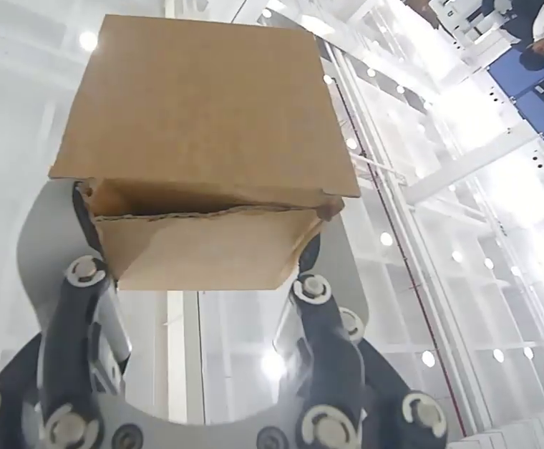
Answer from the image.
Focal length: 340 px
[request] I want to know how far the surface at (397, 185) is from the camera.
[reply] It's 819 centimetres away.
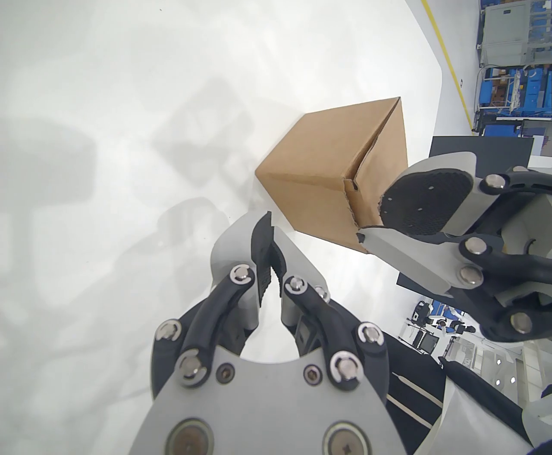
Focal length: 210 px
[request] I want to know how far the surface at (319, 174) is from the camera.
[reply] It's 13 centimetres away.
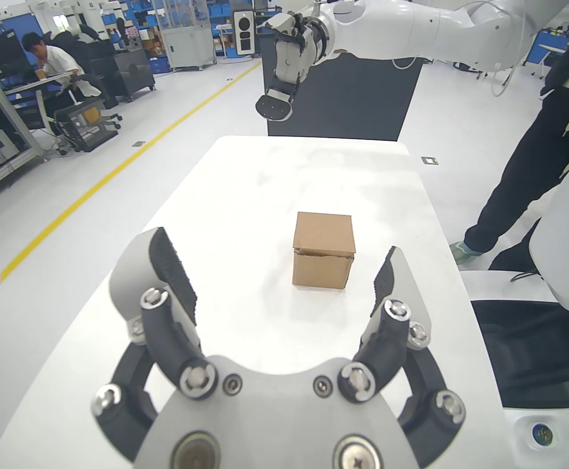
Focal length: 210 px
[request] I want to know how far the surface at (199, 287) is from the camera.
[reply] It's 35 centimetres away.
